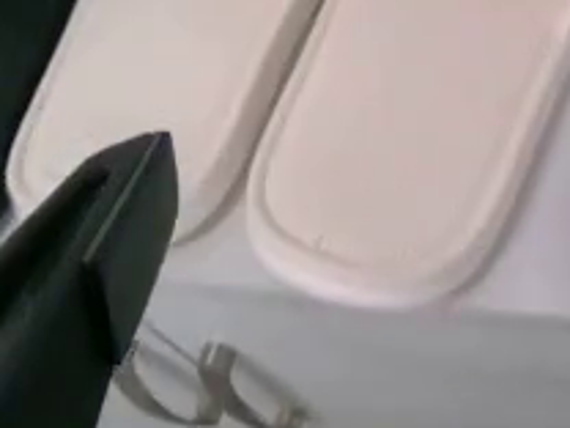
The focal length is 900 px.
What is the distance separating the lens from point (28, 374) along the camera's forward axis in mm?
89

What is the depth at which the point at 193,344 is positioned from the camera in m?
0.421

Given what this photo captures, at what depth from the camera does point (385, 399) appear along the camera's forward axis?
0.431 meters

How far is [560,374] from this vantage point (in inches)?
13.43

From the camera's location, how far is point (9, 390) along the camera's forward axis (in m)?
0.086

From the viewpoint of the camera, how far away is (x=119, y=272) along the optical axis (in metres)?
0.110

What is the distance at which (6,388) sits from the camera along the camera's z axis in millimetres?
86

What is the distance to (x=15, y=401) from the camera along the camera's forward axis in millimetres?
86

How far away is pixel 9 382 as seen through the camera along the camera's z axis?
8.6 centimetres
